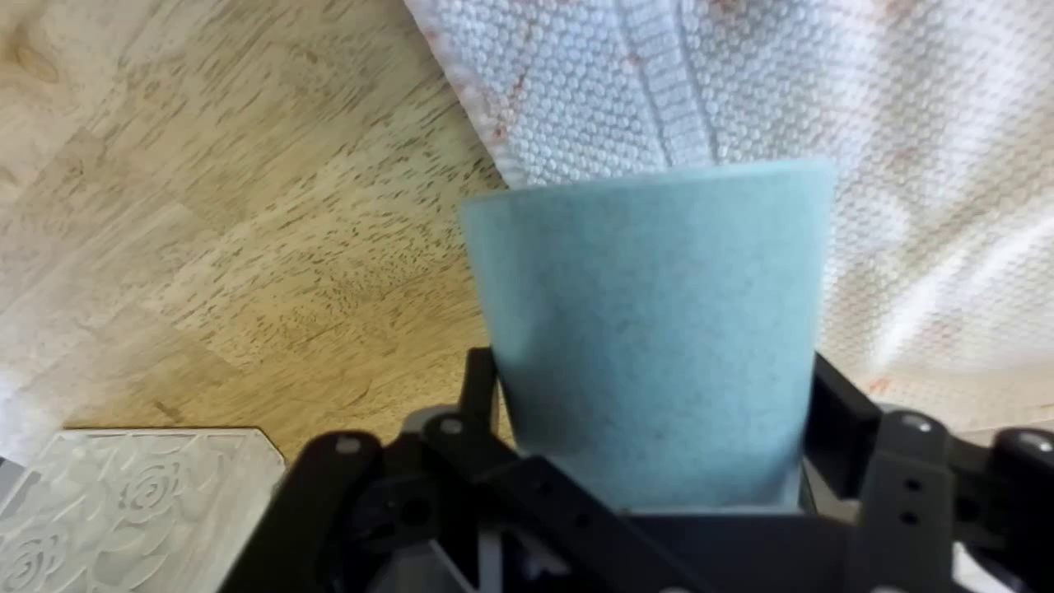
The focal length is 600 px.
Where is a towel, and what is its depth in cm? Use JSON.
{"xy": [613, 87], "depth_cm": 20.5}
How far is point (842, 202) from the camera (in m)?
0.23
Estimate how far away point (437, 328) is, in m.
0.31
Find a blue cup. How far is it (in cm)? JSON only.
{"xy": [645, 273], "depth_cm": 11.2}
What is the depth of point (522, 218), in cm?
11.8
